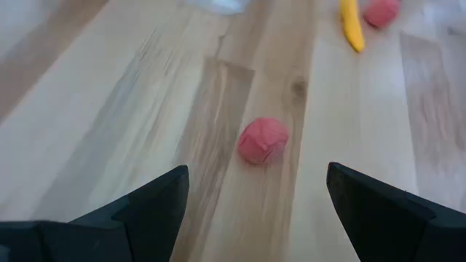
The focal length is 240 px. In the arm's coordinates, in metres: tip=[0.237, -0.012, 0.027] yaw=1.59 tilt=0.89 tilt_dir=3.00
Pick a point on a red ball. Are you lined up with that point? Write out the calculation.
Red ball: pixel (263, 140)
Where the gripper would land, going straight down: (241, 195)
Offset right in the image ≈ 0.008 m
Offset up in the image ≈ 0.025 m
Image right, in the arm's axes = (cos(yaw), sin(yaw)) = (cos(1.59), sin(1.59)) = (-0.019, 1.000)
Image up, in the arm's axes = (-sin(yaw), cos(yaw)) = (-1.000, -0.019)
Move = offset right × image right + offset up × image up = 0.008 × (-0.019, 1.000) + 0.025 × (-1.000, -0.019) = (-0.025, 0.008) m
Target = tip + move = (0.237, -0.012) + (-0.025, 0.008) = (0.212, -0.004) m
Length of the move = √((-0.025)² + 0.008²) = 0.026 m
Lined up (within 0.02 m)? 0.026 ≥ 0.02, so no
